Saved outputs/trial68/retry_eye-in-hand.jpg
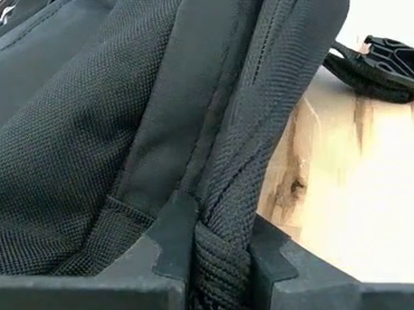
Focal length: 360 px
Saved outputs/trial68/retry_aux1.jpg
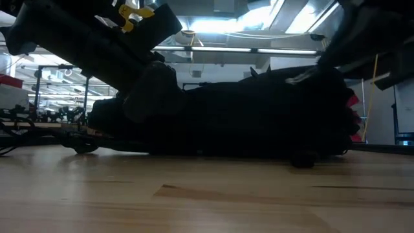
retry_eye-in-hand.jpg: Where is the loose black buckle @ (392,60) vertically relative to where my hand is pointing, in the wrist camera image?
35 mm up
